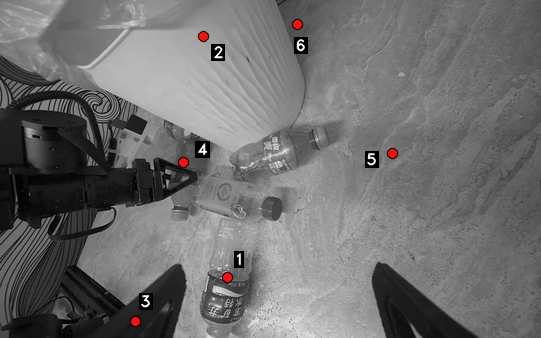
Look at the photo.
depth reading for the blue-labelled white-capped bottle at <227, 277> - 25.5 cm.
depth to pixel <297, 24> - 42.4 cm.
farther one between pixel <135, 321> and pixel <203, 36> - Pixel <203, 36>.
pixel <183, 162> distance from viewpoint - 37.4 cm.
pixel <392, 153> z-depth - 26.0 cm.
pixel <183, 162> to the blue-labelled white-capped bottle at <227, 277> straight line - 22.2 cm.
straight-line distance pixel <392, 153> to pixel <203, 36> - 25.6 cm.
